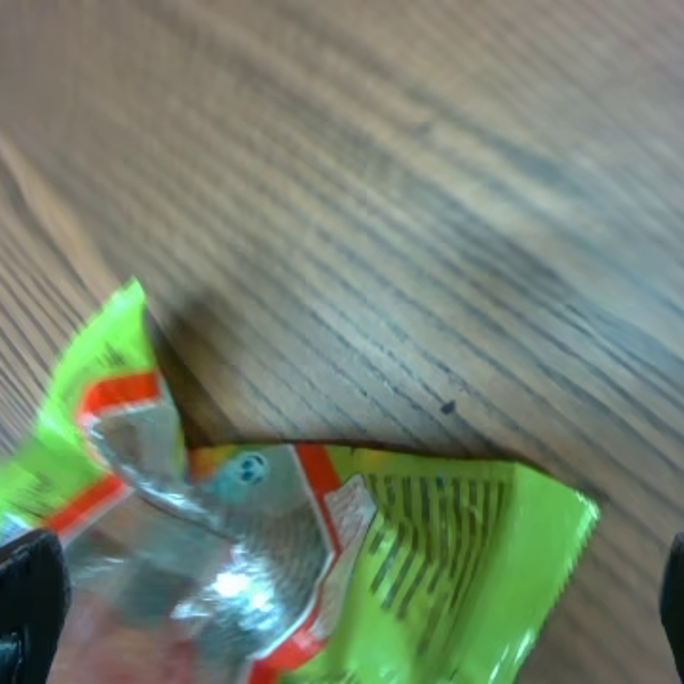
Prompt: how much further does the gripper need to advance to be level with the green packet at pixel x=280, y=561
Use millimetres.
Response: 73

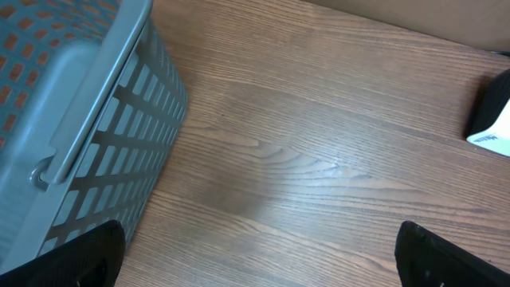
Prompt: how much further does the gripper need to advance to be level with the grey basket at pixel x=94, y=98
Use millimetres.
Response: 77

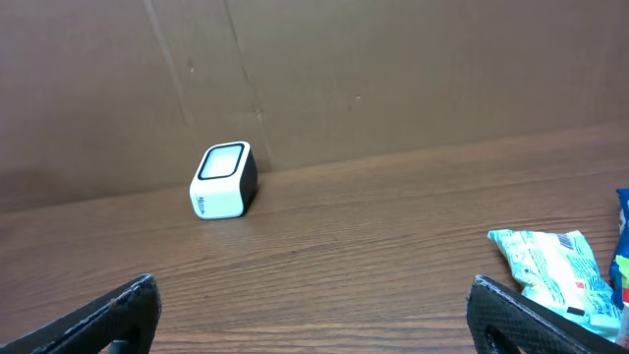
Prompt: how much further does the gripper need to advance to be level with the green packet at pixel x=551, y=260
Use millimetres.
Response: 143

